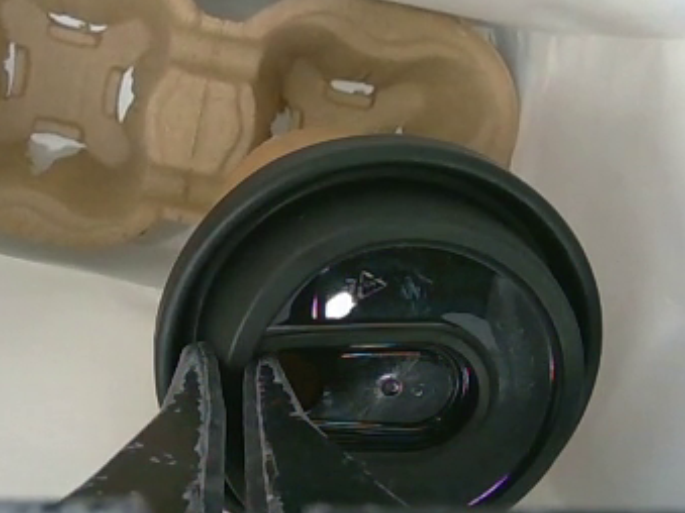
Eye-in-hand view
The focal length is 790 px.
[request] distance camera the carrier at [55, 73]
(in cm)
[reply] 29.7 cm.
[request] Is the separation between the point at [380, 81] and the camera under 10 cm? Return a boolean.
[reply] False
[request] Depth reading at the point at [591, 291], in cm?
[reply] 16.0 cm.
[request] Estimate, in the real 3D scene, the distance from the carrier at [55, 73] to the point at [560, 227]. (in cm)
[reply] 21.7 cm.
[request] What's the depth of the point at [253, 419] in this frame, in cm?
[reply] 10.6 cm.
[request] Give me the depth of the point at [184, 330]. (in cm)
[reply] 14.9 cm.
